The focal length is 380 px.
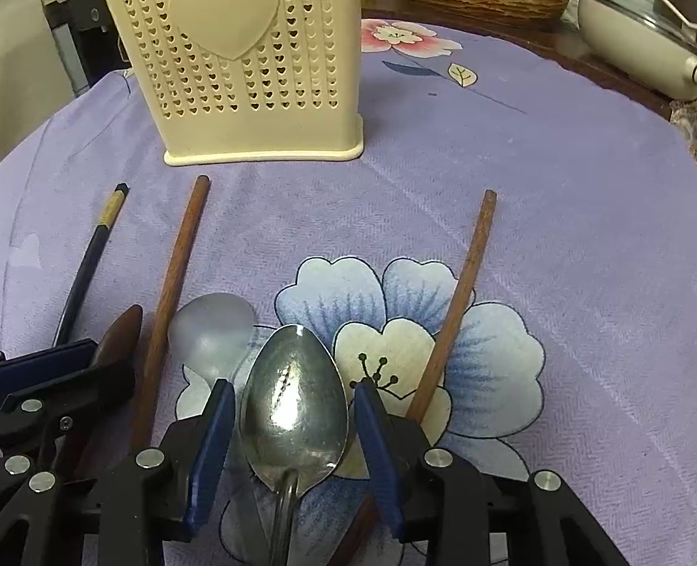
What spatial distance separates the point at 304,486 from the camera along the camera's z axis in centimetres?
10.5

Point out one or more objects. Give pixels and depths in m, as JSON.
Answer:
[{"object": "metal spoon", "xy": [294, 406], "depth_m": 0.110}]

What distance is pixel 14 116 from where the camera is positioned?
22.73 inches

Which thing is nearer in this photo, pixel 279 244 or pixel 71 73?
pixel 279 244

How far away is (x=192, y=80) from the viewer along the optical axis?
177 mm

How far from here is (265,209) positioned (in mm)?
191

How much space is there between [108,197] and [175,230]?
0.073 metres

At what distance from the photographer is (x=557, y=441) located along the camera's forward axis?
0.114 meters

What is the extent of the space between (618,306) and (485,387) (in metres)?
0.088

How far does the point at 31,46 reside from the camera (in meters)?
0.526

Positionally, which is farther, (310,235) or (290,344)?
(310,235)

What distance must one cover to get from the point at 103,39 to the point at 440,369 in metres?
0.985

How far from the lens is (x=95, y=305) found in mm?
152

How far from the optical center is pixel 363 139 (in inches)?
9.23

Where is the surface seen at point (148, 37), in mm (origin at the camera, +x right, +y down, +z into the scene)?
(-102, -135, 149)

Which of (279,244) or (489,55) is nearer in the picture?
(279,244)

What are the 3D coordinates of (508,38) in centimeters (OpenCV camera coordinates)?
(27.5, -39.2, 47.6)

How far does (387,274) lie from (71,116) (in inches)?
15.24
